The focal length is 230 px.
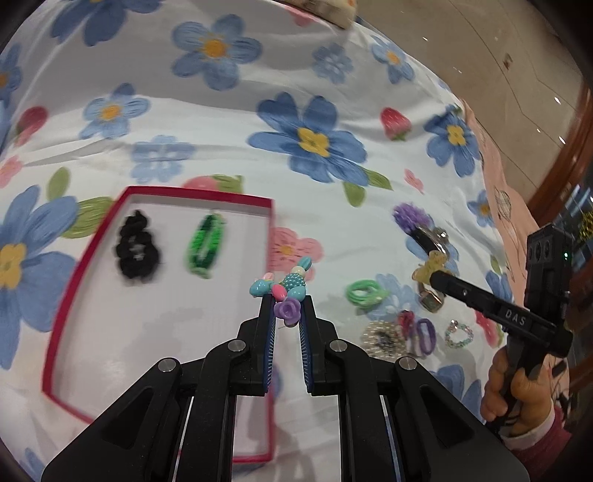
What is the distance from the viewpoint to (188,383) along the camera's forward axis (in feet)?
0.21

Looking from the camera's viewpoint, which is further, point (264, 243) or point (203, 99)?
point (203, 99)

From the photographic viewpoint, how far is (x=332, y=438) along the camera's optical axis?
147mm

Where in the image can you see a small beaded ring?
(459, 334)

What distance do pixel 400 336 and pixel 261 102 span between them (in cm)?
47.8

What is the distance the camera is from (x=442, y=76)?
0.60 m

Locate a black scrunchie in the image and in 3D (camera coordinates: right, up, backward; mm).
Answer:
(137,247), at (-166, -4, -218)

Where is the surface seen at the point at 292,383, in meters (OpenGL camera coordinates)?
(0.006, -0.127, -0.180)

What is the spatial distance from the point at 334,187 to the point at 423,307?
0.24 m

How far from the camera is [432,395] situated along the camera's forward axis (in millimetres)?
50

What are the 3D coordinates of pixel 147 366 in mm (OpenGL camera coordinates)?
(-124, -110, -156)

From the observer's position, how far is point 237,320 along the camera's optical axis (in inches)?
8.29

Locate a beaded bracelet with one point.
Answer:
(285, 289)

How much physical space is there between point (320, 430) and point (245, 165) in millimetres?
369

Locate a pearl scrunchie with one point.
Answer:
[381,336]

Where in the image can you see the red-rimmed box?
[85,260]

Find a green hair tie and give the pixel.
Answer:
(205, 247)

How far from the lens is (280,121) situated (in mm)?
441

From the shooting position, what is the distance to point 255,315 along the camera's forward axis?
0.22 m

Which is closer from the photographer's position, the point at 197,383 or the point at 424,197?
the point at 197,383

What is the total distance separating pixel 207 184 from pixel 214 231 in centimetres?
9.3

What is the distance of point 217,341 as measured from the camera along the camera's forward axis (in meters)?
0.19

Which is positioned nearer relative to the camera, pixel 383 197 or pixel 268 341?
pixel 268 341
